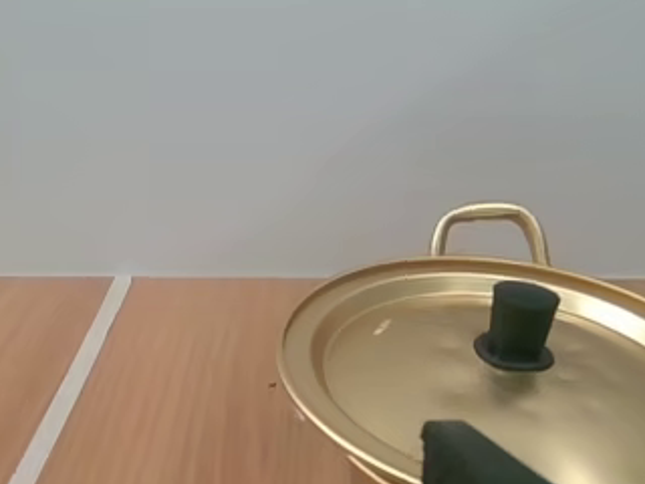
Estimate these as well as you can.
Q: The knob near x=519, y=327 from the spot at x=31, y=293, distance? [millimetres] Number only.
A: 334
Q: Which is further off, the spot at x=563, y=297 or the knob near x=519, y=327?
A: spot at x=563, y=297
Q: How far back from the lens is the spot at x=510, y=414? [millimetres] Number only.
A: 256
Q: From where the camera sits, does the spot at x=410, y=376 lie nearer than the spot at x=285, y=37?
A: Yes
Q: Compute the depth of the spot at x=222, y=472 in camera coordinates. [millimetres] Number only.
A: 339
Q: Distance, the spot at x=291, y=172 to the spot at x=510, y=414? [millimetres] Number only.
A: 251
